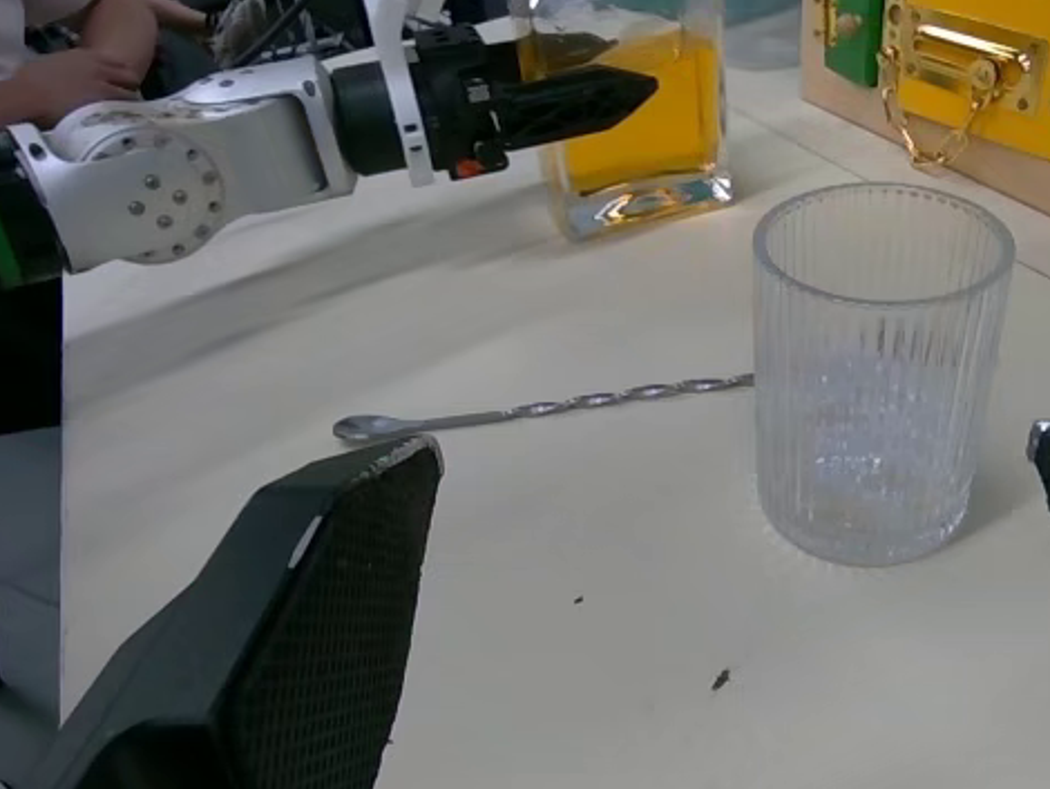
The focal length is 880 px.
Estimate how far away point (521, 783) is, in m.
0.22
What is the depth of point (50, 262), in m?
0.35
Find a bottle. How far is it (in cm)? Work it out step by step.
Pixel: (617, 1)
Edges: (521, 63), (720, 22)
Apparent span = √((720 - 521)² + (63 - 22)²) = 203 px
Actual span ≈ 9.3 cm
Distance from the camera = focal length × actual span / apparent span = 880 × 9.3 / 203 = 40.3 cm
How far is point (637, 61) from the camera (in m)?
0.40
